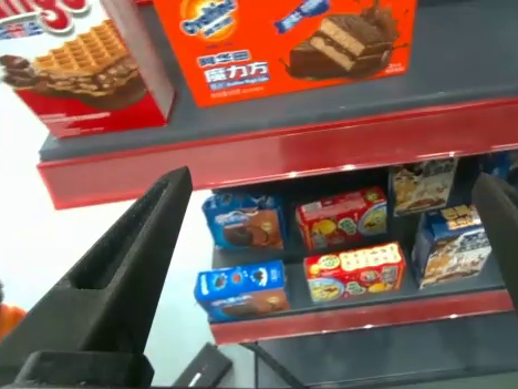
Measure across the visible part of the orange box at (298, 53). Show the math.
Actual size ≈ 14.2 cm
Edges: (175, 53), (408, 53)
Size in the image = 408 - 175 = 233 px
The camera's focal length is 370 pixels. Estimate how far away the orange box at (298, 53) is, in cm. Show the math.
Depth = focal length · actual size / size in the image = 370 · 14.2 / 233 = 22.5 cm
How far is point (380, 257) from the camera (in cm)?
50.4
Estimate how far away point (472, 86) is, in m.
0.227
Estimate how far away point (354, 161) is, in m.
0.236
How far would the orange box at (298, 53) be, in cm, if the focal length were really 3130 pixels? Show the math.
Depth = focal length · actual size / size in the image = 3130 · 14.2 / 233 = 190.8 cm
